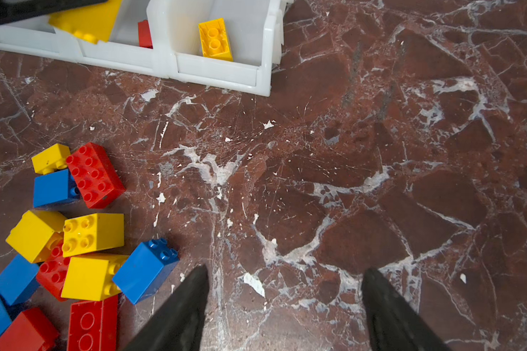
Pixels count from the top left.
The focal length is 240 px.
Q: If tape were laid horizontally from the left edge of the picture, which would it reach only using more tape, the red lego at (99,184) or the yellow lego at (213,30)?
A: the yellow lego
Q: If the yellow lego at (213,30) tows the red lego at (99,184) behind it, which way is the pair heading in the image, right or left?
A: right
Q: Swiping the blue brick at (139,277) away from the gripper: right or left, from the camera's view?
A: left
